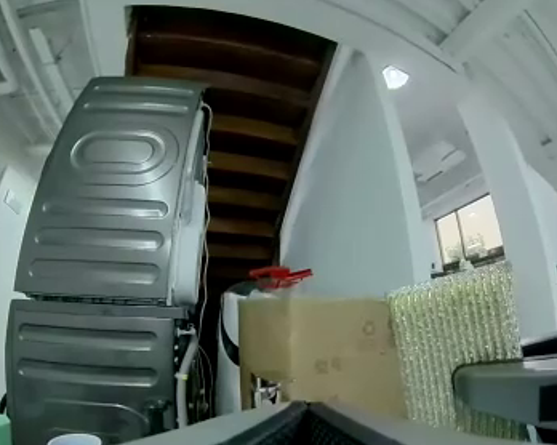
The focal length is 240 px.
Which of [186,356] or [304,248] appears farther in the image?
[304,248]

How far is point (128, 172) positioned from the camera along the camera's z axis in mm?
693

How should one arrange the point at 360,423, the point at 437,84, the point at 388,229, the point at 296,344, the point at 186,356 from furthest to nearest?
the point at 437,84 → the point at 388,229 → the point at 186,356 → the point at 296,344 → the point at 360,423

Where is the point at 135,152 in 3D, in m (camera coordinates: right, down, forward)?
(-0.443, -0.232, 0.724)

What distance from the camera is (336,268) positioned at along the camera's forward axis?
132.9 cm

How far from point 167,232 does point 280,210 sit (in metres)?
1.454

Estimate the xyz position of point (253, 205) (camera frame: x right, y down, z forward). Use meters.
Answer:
(-0.199, -0.137, 1.987)

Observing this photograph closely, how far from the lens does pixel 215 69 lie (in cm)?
153.9

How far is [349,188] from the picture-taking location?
1344 millimetres

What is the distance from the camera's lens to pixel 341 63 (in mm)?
1516

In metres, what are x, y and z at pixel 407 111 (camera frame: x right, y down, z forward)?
(1.078, -1.018, 1.942)

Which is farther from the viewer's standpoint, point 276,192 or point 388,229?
point 276,192

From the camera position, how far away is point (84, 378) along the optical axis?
0.439 meters

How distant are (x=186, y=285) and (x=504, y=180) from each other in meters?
1.751

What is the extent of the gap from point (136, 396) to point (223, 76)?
174.5cm

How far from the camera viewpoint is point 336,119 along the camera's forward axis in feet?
5.329

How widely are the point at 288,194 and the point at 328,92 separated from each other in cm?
80.9

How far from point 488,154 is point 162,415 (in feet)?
6.434

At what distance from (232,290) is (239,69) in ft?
4.620

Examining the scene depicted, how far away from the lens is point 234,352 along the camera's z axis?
1119mm

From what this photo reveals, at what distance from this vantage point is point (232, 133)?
168.7 cm

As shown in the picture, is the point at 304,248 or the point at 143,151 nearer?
the point at 143,151

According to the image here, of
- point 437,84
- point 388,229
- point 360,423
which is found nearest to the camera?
point 360,423
